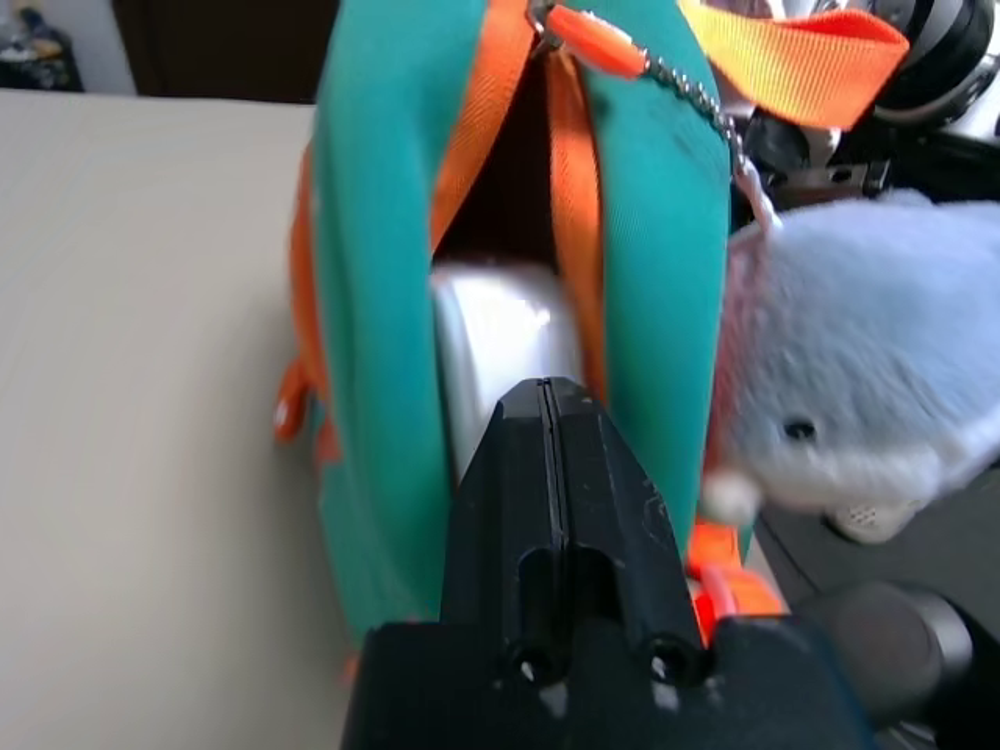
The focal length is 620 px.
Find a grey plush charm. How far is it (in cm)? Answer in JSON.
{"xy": [903, 414], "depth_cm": 11.2}
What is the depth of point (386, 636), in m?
0.065
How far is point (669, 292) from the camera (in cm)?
11.2
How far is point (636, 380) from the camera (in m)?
0.117
